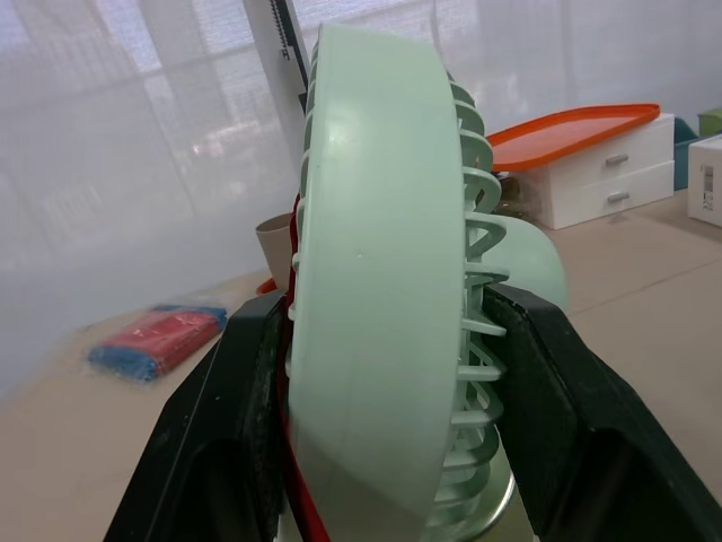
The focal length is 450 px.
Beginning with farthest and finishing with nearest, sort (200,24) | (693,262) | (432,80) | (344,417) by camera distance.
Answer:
(200,24) → (693,262) → (432,80) → (344,417)

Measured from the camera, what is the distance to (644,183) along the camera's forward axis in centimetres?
54.4

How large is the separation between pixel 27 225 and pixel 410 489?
868mm

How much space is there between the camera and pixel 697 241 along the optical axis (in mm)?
445

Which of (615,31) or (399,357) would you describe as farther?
(615,31)

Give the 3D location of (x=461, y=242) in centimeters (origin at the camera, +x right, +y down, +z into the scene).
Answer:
(1.5, -0.4, 6.6)

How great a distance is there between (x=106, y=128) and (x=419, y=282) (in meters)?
0.792

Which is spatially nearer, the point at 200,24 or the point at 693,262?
the point at 693,262

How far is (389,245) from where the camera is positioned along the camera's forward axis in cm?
6.6

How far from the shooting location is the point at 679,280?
0.393 metres

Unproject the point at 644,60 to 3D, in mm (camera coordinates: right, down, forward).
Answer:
(537, -397, 832)

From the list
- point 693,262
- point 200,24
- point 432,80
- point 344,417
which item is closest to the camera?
point 344,417

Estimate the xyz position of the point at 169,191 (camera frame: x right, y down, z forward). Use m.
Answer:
(-0.330, -0.132, 0.748)

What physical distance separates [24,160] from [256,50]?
0.408 metres

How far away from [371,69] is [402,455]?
66 mm

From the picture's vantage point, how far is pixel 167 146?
2.376ft

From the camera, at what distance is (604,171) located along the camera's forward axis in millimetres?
531

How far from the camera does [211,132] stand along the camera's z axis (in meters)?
0.731

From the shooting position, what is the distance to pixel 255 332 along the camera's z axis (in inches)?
2.83

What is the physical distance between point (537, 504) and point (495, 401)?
0.056 feet

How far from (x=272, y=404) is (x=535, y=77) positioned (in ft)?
2.916

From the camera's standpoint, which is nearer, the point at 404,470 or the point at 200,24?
the point at 404,470

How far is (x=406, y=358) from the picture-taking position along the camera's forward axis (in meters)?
0.063
